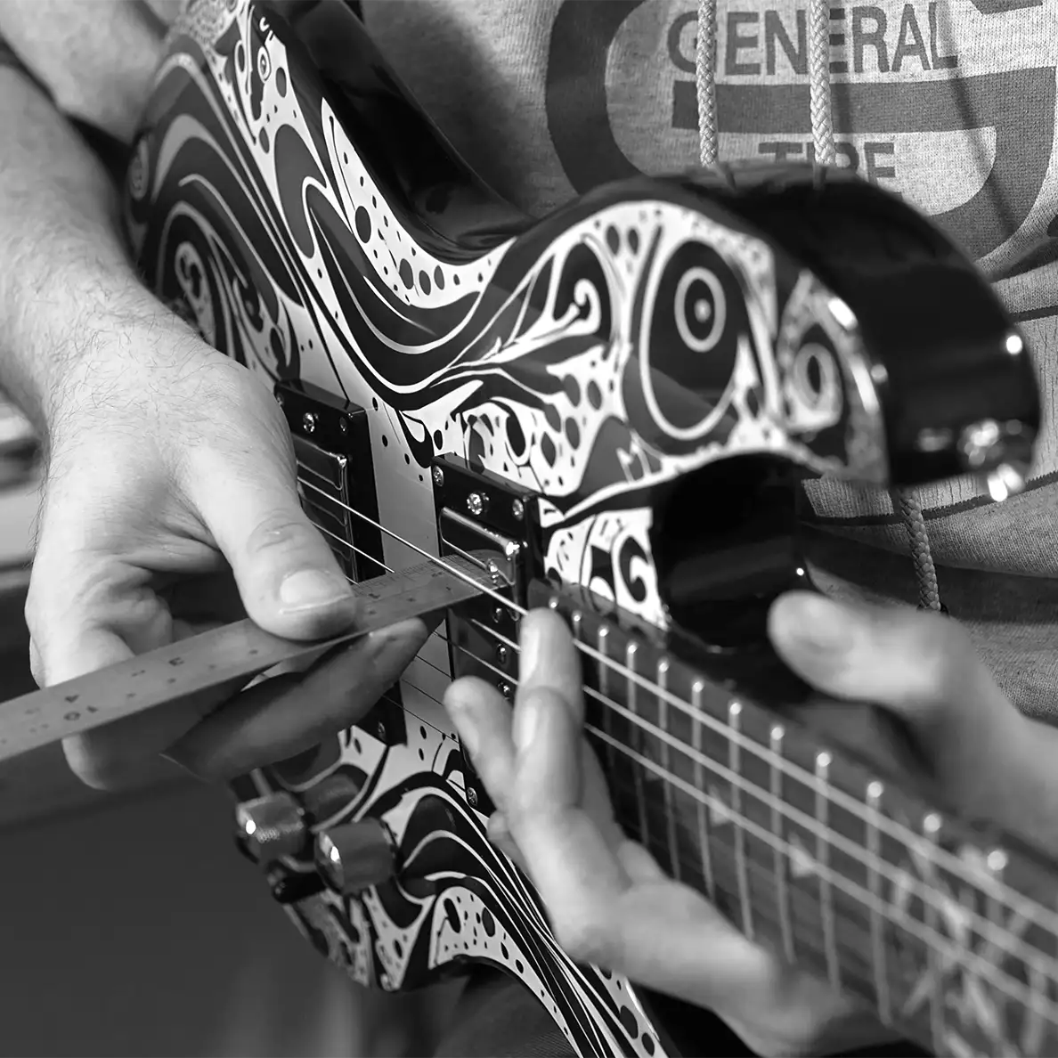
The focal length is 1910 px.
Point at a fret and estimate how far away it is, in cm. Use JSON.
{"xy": [876, 902], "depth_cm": 41.0}
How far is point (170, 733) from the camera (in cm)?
52.5
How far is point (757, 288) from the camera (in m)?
0.419
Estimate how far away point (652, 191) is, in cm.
45.0
